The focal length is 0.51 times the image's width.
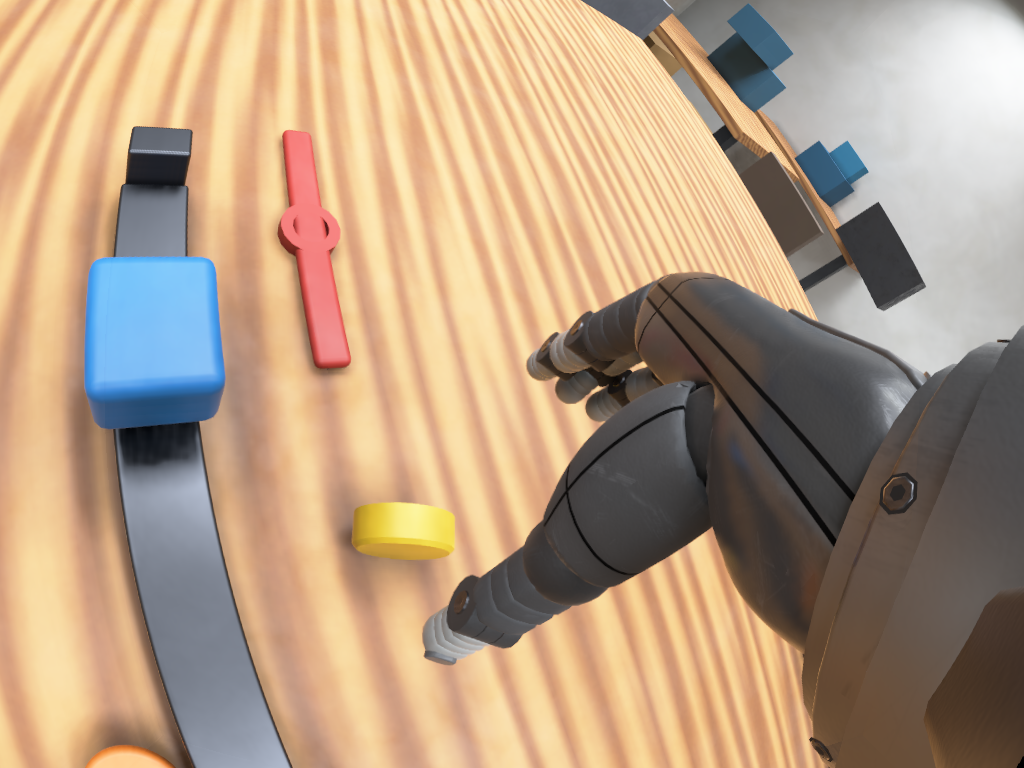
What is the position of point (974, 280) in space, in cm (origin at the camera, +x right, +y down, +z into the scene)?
(260.2, -58.2, 205.9)

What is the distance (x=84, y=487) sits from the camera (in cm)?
15.5

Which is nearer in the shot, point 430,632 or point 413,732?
point 430,632

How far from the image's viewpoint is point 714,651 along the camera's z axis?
32.8cm

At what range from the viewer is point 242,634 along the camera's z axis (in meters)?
0.153

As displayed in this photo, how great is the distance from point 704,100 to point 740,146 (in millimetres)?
496

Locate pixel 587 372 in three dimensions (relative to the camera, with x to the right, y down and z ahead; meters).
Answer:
(0.026, -0.004, 0.181)

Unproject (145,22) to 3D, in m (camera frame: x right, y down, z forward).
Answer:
(-0.271, -0.267, 0.248)

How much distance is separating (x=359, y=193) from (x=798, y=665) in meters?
0.542

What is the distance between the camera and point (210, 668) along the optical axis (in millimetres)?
140

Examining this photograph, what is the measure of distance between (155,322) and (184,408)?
0.031 metres

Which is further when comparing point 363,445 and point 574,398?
point 363,445

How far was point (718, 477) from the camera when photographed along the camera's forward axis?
66mm

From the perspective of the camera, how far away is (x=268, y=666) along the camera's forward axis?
172 mm

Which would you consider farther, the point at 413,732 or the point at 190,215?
the point at 190,215

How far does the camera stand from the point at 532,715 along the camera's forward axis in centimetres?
23.0

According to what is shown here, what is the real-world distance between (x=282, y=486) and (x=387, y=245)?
0.162 metres

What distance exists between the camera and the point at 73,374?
0.547ft

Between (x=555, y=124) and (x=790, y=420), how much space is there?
0.546 meters

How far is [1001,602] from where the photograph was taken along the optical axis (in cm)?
1.9

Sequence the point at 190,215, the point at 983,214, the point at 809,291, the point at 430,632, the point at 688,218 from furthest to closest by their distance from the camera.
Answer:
the point at 809,291, the point at 983,214, the point at 688,218, the point at 190,215, the point at 430,632

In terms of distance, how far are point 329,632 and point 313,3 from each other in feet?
1.656

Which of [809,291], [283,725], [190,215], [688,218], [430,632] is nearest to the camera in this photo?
[430,632]
